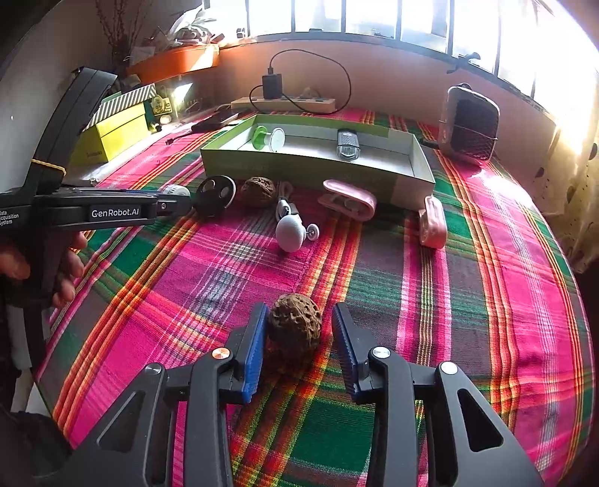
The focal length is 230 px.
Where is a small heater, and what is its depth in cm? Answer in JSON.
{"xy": [468, 120], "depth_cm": 25.1}
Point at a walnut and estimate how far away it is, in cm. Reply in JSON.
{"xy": [294, 318], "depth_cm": 10.3}
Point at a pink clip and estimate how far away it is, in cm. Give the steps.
Pixel: (354, 202)
Opposite edges: (343, 213), (353, 185)
Apparent size = √((353 − 343)² + (213 − 185)²) = 30 px
Physical size ≈ 2.5 cm
Distance = focal length × physical size ÷ apparent size = 230 × 2.5 ÷ 30 = 19.2 cm
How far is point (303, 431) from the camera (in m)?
0.09
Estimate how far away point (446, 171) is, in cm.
27.2
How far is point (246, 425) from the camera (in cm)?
8.8
